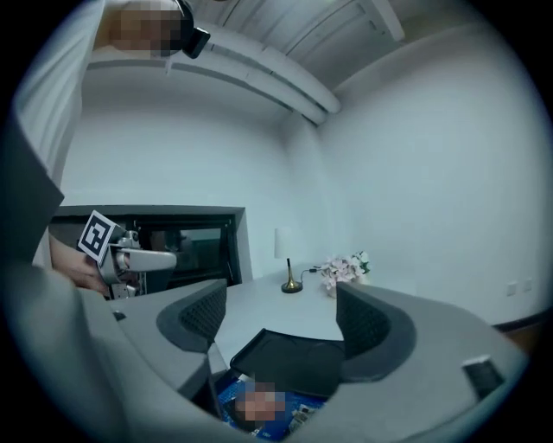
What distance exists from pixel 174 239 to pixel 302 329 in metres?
1.379

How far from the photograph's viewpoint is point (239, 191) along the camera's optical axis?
3.460 feet

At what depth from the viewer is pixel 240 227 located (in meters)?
1.154

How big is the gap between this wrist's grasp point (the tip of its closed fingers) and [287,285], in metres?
0.700

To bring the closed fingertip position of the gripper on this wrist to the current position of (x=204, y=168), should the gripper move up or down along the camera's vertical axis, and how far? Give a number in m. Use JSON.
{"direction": "up", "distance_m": 0.448}

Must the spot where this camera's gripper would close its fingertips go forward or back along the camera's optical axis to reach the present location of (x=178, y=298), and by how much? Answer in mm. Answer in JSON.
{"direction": "back", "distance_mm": 57}

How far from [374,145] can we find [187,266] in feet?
7.293

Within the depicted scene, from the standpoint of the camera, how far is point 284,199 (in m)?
1.348

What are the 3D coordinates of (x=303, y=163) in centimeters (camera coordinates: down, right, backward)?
(-59.5, 26.9, -131.0)

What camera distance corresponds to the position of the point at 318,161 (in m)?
1.193

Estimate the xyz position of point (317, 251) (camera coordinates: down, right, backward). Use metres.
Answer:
(0.319, 0.383, -1.221)

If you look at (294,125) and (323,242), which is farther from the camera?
(294,125)

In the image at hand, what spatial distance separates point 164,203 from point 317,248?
1.307 meters

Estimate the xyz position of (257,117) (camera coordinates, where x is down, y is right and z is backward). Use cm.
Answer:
(-125.7, -25.4, -135.8)

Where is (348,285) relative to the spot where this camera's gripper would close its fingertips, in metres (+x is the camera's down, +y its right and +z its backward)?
(-0.011, 0.051, 0.036)

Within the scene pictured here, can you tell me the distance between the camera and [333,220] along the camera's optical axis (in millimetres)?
1150

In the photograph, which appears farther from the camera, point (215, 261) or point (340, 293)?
point (215, 261)

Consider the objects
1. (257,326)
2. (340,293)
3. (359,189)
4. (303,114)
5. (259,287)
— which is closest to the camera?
(340,293)

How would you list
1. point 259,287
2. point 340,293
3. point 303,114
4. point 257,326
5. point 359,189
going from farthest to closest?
point 303,114 > point 359,189 > point 259,287 > point 257,326 > point 340,293

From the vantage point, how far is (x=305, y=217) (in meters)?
1.327

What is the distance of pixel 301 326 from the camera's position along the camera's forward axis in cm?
37.3

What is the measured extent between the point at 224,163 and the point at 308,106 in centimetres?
105.6

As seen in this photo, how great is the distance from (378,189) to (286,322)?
1130 millimetres

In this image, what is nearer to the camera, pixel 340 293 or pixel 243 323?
pixel 340 293

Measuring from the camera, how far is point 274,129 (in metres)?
1.485

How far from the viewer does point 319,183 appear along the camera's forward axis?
3.866 feet

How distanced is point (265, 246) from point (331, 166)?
1038 mm
